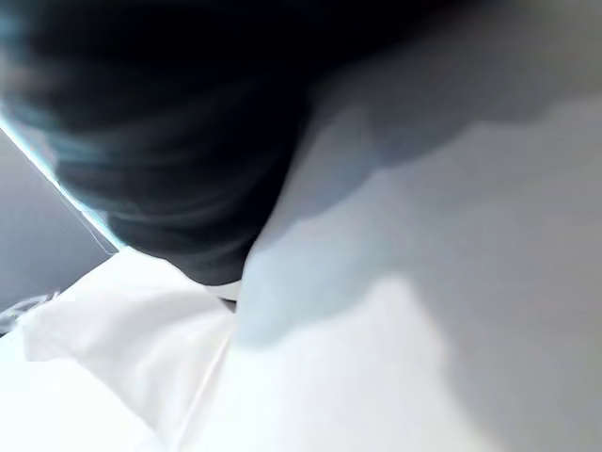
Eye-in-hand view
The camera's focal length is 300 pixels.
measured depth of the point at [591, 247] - 7.4 centimetres.
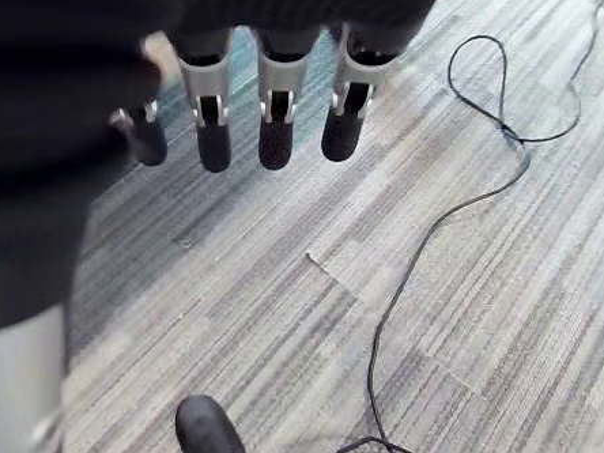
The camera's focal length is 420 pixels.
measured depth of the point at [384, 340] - 66.0 centimetres.
